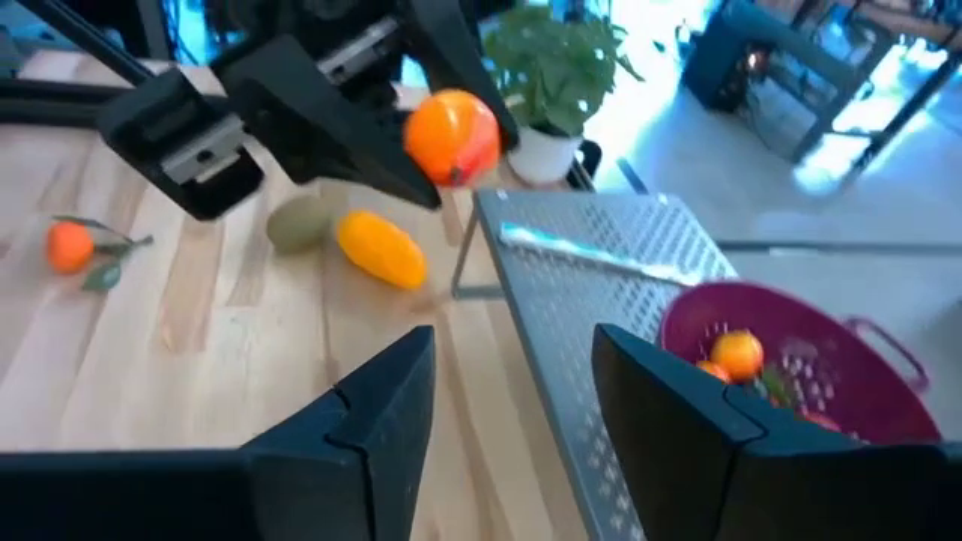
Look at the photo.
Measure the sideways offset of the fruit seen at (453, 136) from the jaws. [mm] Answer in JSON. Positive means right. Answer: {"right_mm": -18}
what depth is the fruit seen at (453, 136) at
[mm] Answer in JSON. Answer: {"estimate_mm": 146}
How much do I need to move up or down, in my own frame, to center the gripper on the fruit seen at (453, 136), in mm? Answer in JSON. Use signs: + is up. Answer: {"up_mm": 41}
